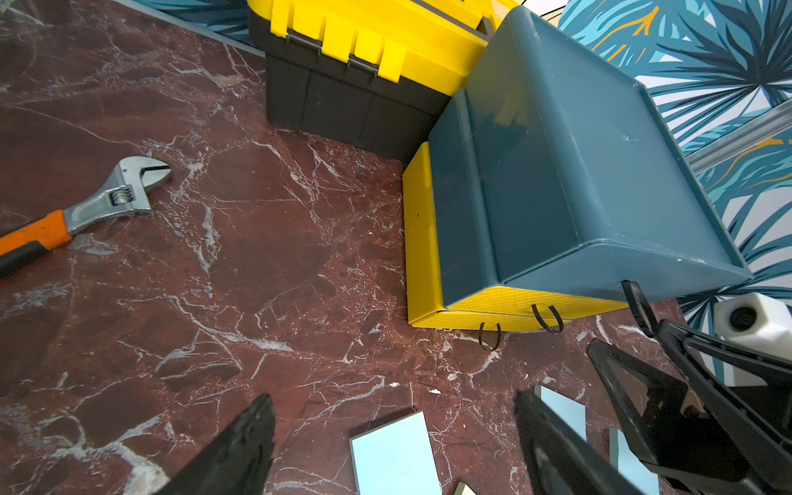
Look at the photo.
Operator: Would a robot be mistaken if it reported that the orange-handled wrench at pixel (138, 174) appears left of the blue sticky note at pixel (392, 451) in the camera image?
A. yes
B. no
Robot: B
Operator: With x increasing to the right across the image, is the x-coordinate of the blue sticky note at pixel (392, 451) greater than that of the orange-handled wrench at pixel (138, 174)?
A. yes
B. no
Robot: A
